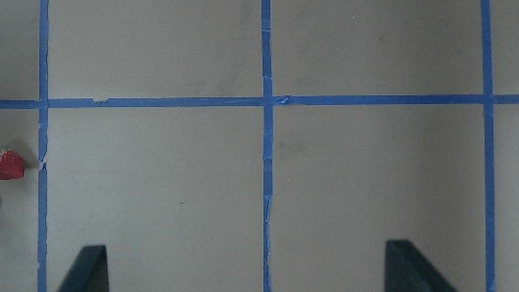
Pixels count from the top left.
Estimate the left/right move needed to align the gripper with the red strawberry near [7, 163]. (Unit: millimeters) Answer in JSON. Positive means right.
Answer: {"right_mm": -221}
The red strawberry near [7, 163] — how far ahead of the fingertips along the approach axis, in millimeters? Answer in JSON.
Answer: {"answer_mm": 301}
